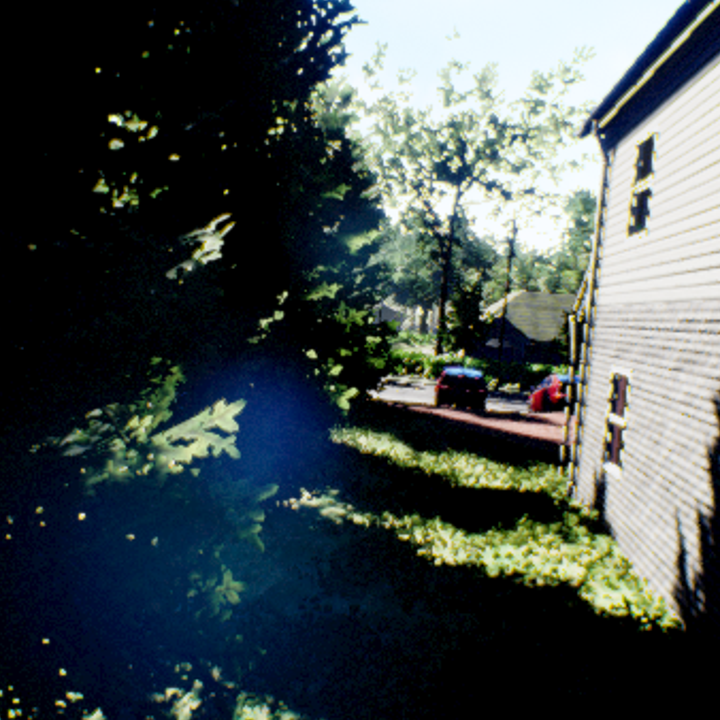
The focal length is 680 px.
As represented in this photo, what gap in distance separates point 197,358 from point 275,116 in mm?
4082

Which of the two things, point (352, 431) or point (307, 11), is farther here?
point (352, 431)

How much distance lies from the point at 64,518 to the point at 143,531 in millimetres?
989

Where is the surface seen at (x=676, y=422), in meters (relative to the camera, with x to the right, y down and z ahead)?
(3.61, 0.71, 8.19)

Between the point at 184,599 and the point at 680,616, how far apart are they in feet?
17.1

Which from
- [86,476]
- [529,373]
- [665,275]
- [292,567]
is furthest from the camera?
[529,373]

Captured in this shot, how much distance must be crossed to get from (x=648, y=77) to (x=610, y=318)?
3.65 meters

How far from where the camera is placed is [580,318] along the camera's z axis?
13953 mm

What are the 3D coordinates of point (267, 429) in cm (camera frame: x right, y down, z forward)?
(-134, 97, 958)

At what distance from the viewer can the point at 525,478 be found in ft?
46.1

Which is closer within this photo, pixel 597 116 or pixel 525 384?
pixel 597 116

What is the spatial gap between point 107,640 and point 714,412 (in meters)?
6.06

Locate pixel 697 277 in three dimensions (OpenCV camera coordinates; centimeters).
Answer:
(376, -94, 792)

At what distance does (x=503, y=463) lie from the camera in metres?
15.4

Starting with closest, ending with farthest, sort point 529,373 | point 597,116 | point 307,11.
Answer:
point 307,11 < point 597,116 < point 529,373

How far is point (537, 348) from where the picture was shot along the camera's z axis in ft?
194

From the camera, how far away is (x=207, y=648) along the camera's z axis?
597 cm

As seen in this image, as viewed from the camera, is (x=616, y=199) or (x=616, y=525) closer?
(x=616, y=525)

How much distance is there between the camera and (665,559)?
8161 millimetres

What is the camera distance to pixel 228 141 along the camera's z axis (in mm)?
10713

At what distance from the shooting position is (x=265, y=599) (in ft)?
29.4

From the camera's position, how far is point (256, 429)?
9.96 m

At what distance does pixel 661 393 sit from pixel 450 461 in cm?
730
